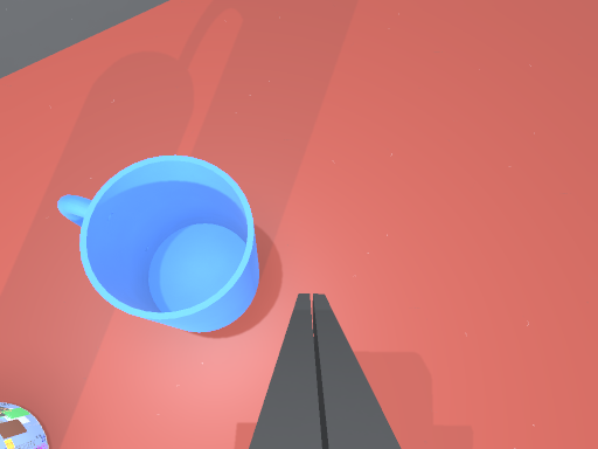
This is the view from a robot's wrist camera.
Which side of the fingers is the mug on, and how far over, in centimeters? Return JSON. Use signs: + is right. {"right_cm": -9.8}
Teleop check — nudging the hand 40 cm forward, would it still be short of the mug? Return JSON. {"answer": false}
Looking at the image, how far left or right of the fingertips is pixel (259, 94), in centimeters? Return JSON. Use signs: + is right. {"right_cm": -3.7}
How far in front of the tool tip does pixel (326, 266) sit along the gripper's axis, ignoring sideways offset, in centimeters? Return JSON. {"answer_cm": 17.7}
